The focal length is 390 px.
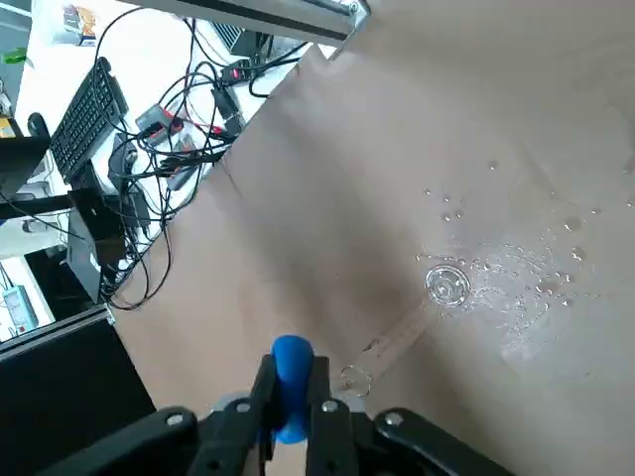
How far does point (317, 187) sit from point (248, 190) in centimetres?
15.8

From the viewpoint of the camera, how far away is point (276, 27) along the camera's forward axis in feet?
1.322

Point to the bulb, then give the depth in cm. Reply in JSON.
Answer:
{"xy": [290, 381], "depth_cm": 13.4}

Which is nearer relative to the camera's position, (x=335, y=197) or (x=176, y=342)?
(x=335, y=197)

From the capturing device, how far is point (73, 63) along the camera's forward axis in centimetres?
96.1

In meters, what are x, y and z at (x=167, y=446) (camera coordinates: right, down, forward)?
(-0.038, 0.052, 0.096)

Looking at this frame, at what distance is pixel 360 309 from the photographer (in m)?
0.618

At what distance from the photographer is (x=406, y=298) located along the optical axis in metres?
0.561

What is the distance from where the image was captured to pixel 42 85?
1.106m

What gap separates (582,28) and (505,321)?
12.96 inches

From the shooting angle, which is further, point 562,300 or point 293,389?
point 562,300

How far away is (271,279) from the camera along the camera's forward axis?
72.6cm

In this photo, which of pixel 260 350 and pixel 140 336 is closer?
pixel 260 350

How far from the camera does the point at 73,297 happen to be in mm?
1818

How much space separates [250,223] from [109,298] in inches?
28.46

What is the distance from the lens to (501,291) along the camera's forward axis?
18.74 inches

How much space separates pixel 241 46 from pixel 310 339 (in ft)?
1.646

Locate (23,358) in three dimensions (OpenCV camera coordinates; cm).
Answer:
(-82.0, 33.0, 105.8)
